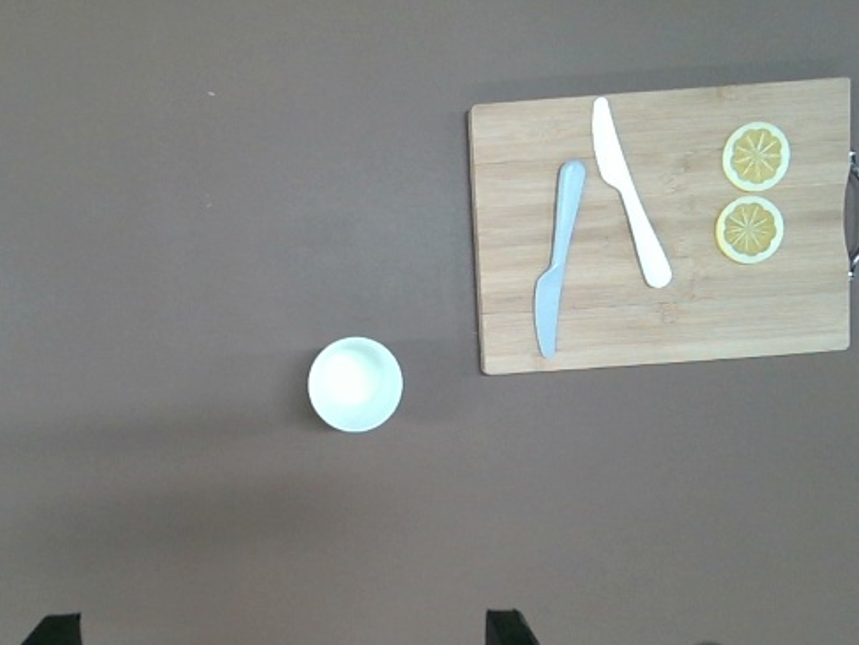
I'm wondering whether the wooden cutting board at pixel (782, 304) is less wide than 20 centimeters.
nope
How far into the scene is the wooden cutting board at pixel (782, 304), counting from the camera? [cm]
The wooden cutting board at pixel (782, 304) sits about 61.4 centimeters away.
